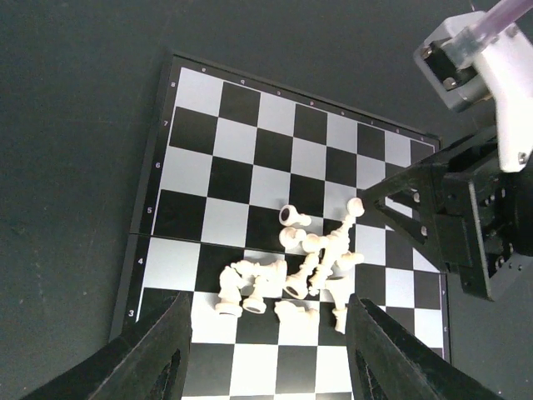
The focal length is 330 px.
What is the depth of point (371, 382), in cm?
7.9
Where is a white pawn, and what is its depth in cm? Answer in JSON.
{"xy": [289, 217], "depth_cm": 23.7}
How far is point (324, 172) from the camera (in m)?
0.27
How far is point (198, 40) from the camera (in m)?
0.27
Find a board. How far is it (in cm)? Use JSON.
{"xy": [243, 146], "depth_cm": 25.0}
